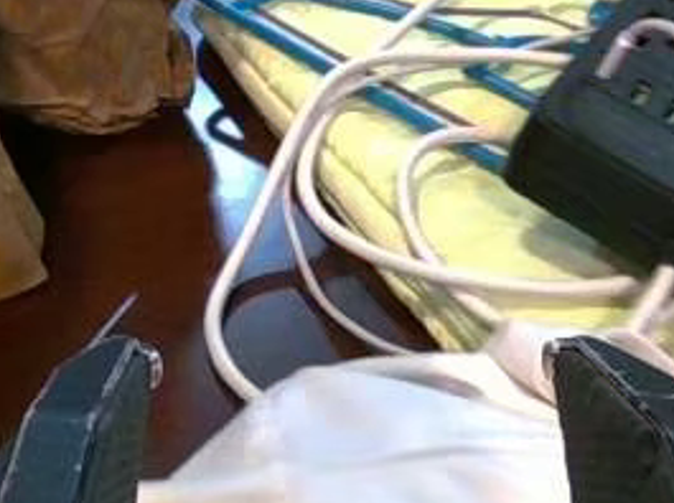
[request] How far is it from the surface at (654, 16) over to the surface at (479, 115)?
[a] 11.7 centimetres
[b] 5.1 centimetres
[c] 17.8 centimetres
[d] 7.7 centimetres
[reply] d
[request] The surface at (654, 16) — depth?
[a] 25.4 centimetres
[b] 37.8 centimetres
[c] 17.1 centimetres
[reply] b
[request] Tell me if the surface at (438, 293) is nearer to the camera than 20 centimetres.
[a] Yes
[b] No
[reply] b
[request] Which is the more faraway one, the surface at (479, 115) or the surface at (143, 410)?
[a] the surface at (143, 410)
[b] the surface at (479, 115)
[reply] b
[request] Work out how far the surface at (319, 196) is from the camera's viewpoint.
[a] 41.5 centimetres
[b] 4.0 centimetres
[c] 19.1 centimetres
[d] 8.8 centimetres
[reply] a
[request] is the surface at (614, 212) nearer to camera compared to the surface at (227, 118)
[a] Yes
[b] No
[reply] a
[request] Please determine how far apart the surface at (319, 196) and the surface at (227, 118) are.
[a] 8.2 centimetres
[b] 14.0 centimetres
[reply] a
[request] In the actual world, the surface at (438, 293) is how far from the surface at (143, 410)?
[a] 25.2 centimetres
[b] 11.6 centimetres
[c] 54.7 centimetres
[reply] a
